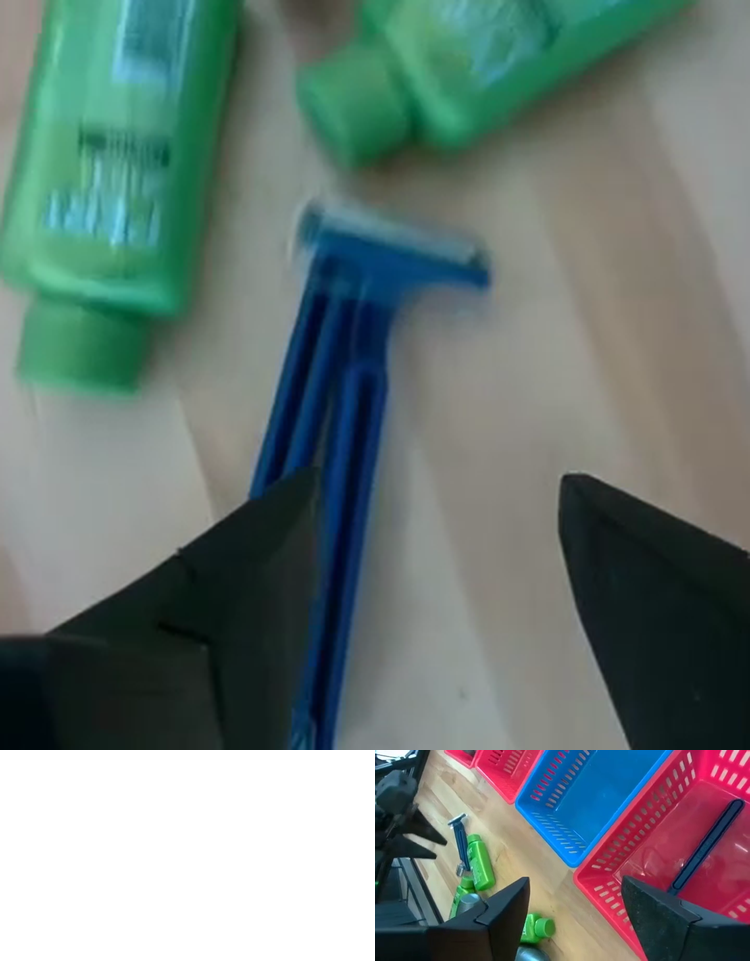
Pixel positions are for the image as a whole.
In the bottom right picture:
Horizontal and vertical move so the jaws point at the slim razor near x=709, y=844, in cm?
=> 11.4cm right, then 0.8cm up
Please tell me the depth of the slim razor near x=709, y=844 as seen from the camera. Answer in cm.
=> about 15.8cm
